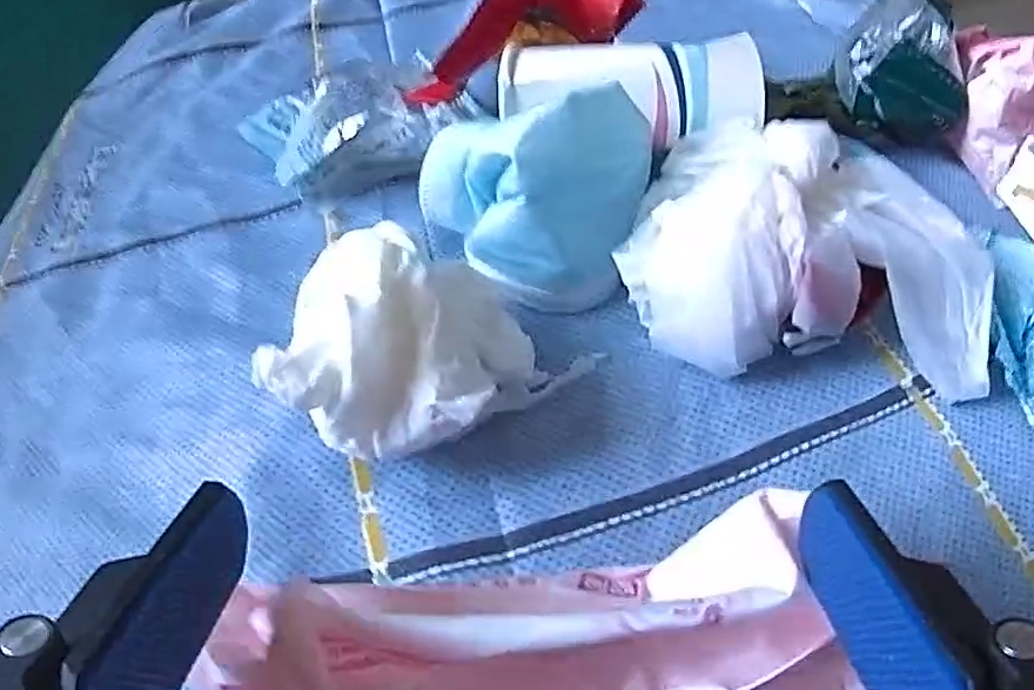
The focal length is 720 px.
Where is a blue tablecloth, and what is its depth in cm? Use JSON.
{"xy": [103, 289], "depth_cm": 25.3}
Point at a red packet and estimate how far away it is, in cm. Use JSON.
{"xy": [538, 19], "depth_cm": 25.1}
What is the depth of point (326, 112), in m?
0.27
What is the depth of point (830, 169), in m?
0.18
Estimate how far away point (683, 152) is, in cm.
20.5
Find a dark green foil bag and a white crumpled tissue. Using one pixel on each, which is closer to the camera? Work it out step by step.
Dark green foil bag: at (902, 78), depth ≈ 24.7 cm
White crumpled tissue: at (397, 348), depth ≈ 16.0 cm
Comparison: 16.0 < 24.7
Answer: white crumpled tissue
